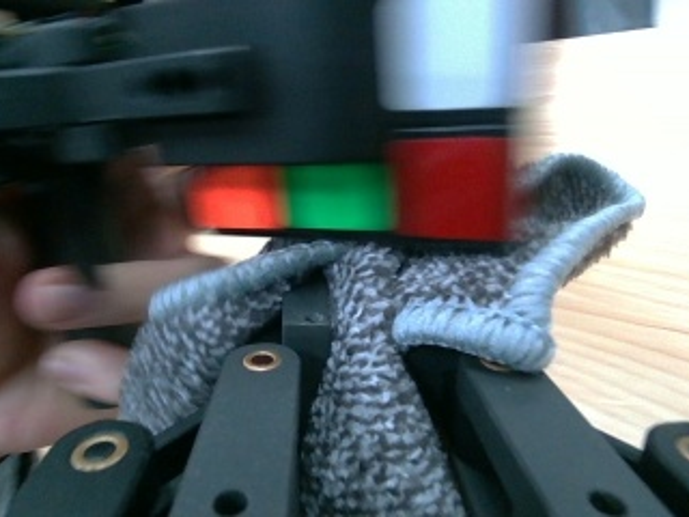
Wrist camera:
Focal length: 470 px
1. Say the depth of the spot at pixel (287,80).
0.063 meters
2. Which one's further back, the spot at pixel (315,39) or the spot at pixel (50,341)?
the spot at pixel (50,341)
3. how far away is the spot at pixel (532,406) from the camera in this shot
0.064 meters
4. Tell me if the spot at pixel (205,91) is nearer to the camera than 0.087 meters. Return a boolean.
true
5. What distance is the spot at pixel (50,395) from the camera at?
0.146 meters
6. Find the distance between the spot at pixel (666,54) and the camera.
0.400 meters
